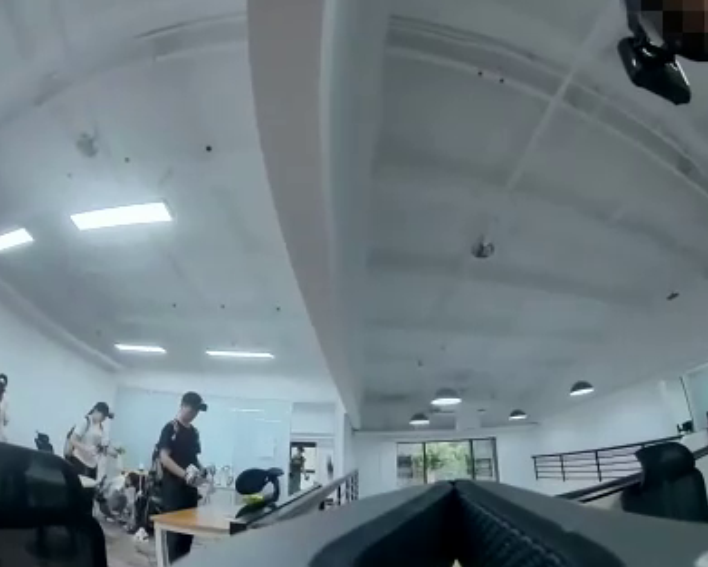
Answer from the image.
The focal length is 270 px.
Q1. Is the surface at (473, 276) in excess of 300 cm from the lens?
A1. Yes

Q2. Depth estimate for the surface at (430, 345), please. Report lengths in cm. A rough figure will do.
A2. About 506 cm from the camera.

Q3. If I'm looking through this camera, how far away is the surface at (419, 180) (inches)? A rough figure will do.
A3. About 104 in.

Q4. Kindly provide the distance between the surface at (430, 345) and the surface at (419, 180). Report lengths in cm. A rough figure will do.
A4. About 338 cm.

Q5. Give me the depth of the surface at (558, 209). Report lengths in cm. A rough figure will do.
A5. It's roughly 247 cm from the lens.

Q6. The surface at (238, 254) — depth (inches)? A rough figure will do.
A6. Roughly 151 in.

